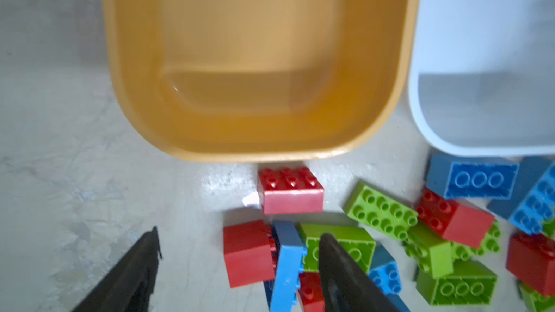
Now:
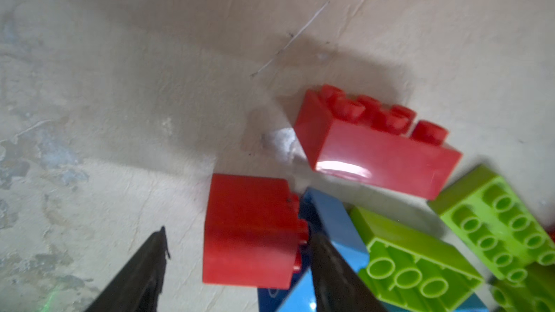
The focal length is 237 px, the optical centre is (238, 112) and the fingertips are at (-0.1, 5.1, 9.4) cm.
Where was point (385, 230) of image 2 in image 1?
[315, 231]
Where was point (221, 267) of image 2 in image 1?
[237, 275]
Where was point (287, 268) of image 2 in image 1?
[269, 267]
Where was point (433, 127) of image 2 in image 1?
[310, 179]
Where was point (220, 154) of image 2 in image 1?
[224, 216]
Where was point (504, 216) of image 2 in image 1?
[378, 205]
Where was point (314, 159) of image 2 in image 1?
[263, 210]
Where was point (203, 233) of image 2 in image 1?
[226, 265]
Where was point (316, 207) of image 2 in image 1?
[276, 230]
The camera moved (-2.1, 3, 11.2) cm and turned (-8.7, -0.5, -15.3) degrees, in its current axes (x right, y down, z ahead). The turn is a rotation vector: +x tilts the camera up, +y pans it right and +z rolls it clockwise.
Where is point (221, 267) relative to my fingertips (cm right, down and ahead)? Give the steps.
Match in image 1: (237, 275)
Lens distortion: small, but non-square pixels can throw off triangulation
Estimated depth ≈ 10.0 cm
Right of the camera ≈ -0.7 cm
Down from the camera ≈ 6.1 cm
Offset = (right, down, depth) − fingertips = (-0.7, 6.1, 10.0) − (-0.1, 5.1, 9.4) = (-0.6, 1.0, 0.6) cm
If I closed now, would that point be between the fingertips? maybe
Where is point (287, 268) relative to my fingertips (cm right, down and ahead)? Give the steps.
Match in image 1: (269, 267)
Lens distortion: small, but non-square pixels can throw off triangulation
Estimated depth ≈ 9.9 cm
Right of the camera ≈ 2.0 cm
Down from the camera ≈ 6.1 cm
Offset = (right, down, depth) − fingertips = (2.0, 6.1, 9.9) − (-0.1, 5.1, 9.4) = (2.1, 1.0, 0.5) cm
If I closed now, would that point be between the fingertips? maybe
